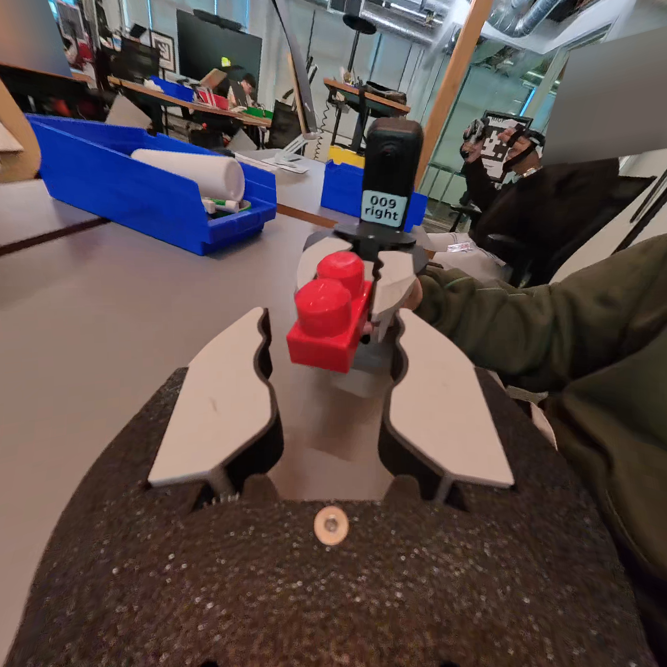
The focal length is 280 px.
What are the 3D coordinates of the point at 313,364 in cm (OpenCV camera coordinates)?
(-1.0, 1.6, 13.8)

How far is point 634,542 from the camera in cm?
20.1

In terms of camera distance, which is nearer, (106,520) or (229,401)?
(106,520)

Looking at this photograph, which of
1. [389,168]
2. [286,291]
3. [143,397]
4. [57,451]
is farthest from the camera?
[286,291]

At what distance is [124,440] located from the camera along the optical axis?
67 mm

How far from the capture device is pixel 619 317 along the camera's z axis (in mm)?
303

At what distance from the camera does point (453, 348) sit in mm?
99

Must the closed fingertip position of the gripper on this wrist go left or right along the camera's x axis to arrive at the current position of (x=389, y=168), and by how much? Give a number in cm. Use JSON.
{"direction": "right", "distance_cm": 4.7}

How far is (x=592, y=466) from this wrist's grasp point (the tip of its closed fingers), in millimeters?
290

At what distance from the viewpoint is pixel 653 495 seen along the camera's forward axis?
214 mm

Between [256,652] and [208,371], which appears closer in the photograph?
[256,652]

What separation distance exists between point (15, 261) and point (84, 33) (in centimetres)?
488.9

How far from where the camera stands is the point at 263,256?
0.459m

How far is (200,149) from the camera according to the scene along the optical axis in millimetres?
517

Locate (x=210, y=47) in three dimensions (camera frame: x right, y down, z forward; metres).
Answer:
(-2.192, -5.101, 4.996)

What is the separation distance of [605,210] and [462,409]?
4.742ft

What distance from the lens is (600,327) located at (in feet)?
1.032

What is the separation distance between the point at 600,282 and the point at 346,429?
0.341m

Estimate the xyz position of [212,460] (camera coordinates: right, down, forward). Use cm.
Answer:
(-2.7, 2.9, 6.3)

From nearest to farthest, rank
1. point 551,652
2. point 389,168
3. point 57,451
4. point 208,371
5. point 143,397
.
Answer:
point 551,652, point 208,371, point 57,451, point 143,397, point 389,168

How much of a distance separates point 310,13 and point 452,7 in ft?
8.458

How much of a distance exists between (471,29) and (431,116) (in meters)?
0.731

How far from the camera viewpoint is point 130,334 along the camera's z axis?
257mm

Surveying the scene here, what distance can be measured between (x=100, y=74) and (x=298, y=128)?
2081 millimetres

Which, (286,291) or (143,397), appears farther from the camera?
(286,291)

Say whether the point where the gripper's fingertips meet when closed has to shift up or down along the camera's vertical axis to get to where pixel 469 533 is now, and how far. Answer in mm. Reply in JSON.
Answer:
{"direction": "down", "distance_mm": 45}

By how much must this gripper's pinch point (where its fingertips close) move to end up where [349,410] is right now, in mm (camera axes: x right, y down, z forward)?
(15, 80, 109)
